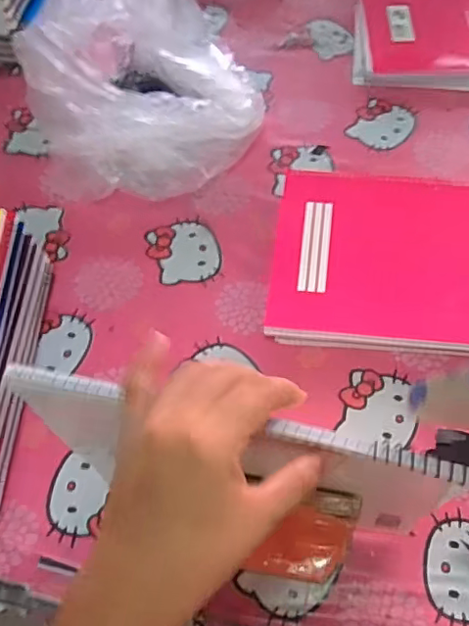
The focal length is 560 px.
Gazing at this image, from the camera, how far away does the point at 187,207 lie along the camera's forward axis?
640 mm

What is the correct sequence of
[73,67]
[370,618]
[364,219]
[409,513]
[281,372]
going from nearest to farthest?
[370,618] < [409,513] < [281,372] < [364,219] < [73,67]

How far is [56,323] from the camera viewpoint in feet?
1.882

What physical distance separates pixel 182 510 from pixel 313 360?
1.041 ft

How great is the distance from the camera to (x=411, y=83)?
2.351 feet

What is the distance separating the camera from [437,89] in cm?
70.9

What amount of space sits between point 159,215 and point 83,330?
0.514ft

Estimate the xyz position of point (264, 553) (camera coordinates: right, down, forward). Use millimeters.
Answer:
(25, 194, 430)

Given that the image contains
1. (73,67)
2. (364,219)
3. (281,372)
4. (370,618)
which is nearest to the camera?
(370,618)

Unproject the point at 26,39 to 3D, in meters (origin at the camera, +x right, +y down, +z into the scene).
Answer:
(-0.215, -0.284, 0.655)

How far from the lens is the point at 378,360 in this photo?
0.521 metres

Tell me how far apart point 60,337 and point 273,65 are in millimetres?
452

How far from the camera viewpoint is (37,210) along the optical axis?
2.164 ft

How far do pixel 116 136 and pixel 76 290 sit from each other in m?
0.160

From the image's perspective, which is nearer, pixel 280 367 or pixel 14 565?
pixel 14 565

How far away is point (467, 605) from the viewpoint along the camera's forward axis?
0.397 m

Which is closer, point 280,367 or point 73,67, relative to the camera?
point 280,367

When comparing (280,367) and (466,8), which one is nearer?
(280,367)

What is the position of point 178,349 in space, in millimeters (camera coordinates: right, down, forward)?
(-52, 37, 547)

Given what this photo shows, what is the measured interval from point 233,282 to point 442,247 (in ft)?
0.708

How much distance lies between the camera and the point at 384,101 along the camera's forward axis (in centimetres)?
70.5

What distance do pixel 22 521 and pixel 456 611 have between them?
1.175 ft

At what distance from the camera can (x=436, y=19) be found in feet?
2.466
